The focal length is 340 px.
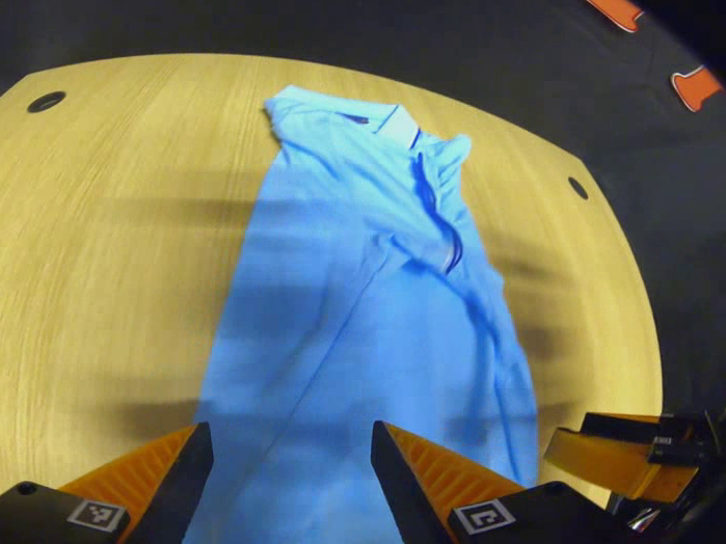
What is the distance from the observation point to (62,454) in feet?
0.374

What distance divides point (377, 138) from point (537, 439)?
0.390m

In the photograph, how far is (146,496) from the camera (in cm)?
6.5

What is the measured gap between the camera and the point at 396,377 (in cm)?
22.7

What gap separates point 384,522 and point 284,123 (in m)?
0.414

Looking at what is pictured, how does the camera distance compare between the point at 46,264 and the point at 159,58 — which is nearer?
the point at 46,264

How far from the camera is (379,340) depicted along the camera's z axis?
9.31 inches

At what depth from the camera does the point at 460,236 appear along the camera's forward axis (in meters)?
0.319

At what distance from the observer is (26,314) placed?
145mm

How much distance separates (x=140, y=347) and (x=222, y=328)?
5.9cm

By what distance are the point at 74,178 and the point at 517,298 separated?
1.486 feet

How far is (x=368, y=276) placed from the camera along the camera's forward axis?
0.844 feet

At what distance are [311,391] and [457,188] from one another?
28.7cm

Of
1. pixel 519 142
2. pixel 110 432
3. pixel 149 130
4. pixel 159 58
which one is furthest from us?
pixel 519 142

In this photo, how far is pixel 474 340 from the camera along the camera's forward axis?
27.0 cm

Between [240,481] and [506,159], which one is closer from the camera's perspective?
[240,481]

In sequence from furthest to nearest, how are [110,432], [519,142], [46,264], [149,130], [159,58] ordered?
[519,142] > [159,58] > [149,130] > [46,264] > [110,432]

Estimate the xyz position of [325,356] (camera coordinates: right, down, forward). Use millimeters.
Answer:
(-24, 64, 215)

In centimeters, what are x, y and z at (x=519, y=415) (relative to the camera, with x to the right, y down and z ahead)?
(14.5, 13.6, 24.5)

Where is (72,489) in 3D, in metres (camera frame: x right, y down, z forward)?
(-0.090, 0.081, 0.052)

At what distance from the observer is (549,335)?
12.35 inches

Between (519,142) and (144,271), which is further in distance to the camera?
(519,142)

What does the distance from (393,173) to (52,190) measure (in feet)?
1.096
